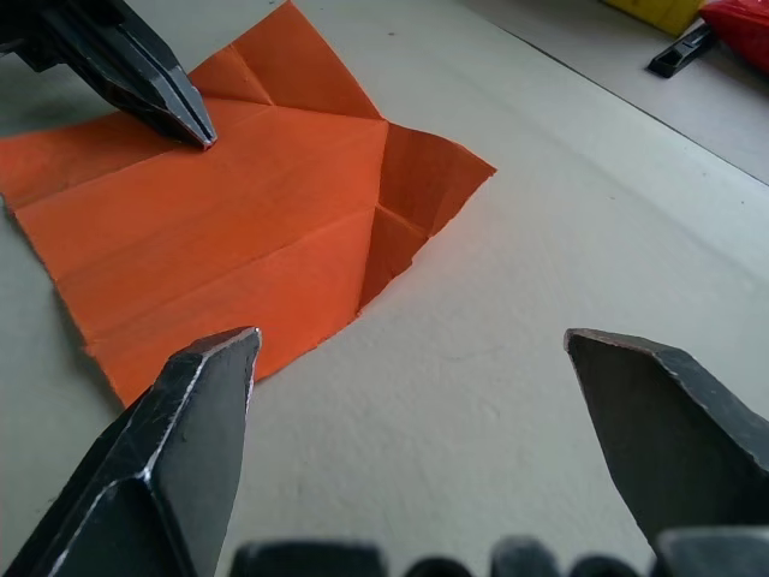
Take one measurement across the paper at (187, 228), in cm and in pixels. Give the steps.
Real size ≈ 14.9 cm
Opposite edges: (62, 297), (386, 120)
Apparent size = √((386 − 62)² + (297 − 120)²) = 369 px
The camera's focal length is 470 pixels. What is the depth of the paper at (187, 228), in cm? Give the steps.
Depth = focal length × real size / apparent size = 470 × 14.9 / 369 = 19.0 cm
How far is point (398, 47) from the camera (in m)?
0.256
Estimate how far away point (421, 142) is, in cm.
20.6
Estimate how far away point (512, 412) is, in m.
0.145
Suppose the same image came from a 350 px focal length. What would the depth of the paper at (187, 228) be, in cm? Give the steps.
Depth = focal length × real size / apparent size = 350 × 14.9 / 369 = 14.1 cm
